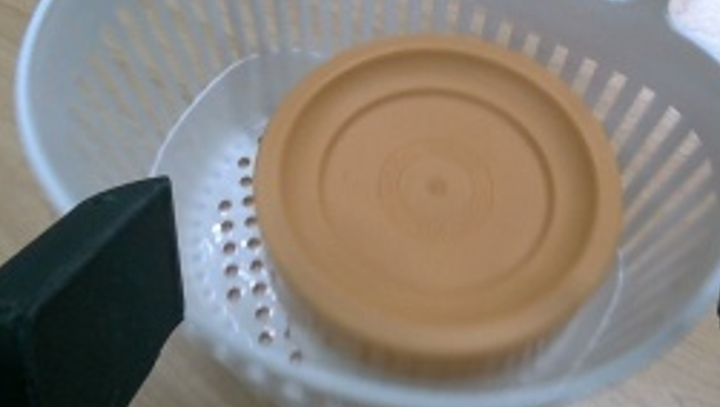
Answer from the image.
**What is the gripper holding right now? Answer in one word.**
Nothing

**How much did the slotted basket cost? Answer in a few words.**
Can't tell from the photo.

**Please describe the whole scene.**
A pale, translucent basket with slotted sides and small holes in its base sits on a light wood-look surface. Inside it is a round, orange-tan object with raised rings. A dark gripper finger reaches in from the left, and the picture is a little blurry.

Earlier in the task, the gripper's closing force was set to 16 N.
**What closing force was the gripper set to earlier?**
The gripper's closing force was set to 16 N.

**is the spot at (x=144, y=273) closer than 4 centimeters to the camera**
nope

